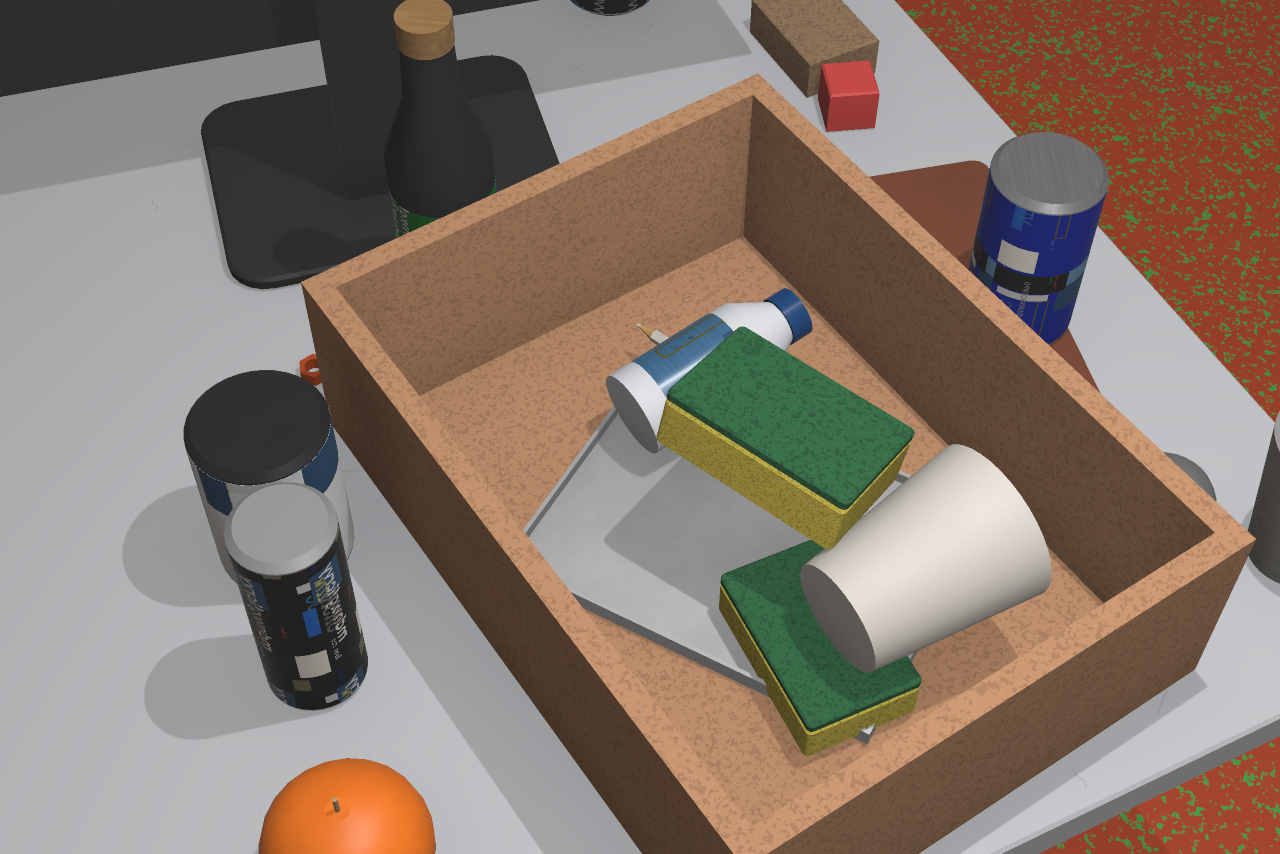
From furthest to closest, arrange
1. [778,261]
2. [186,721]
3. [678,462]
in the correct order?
[778,261] → [678,462] → [186,721]

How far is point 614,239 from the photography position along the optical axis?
1.076 meters

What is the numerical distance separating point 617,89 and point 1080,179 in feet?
1.174

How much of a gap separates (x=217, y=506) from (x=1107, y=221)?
136.1 cm

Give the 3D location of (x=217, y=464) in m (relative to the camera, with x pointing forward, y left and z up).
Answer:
(0.905, 0.209, -0.019)

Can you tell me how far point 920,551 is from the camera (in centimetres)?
87.7

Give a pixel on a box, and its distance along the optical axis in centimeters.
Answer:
[811, 37], 123.0 centimeters

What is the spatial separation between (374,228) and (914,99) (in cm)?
37.7

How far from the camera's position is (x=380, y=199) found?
3.807ft

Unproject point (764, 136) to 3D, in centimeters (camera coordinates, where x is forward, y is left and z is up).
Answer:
(107.0, -7.3, 17.0)

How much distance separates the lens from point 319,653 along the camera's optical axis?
2.951 feet

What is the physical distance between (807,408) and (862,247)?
0.519 ft

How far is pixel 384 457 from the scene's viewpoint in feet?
3.226

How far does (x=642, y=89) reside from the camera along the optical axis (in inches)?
48.90

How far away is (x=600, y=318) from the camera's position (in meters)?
1.108

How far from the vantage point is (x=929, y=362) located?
102.5 centimetres

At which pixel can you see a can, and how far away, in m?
(298, 594), 0.856 m

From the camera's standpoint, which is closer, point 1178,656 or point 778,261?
point 1178,656

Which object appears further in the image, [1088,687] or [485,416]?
[485,416]
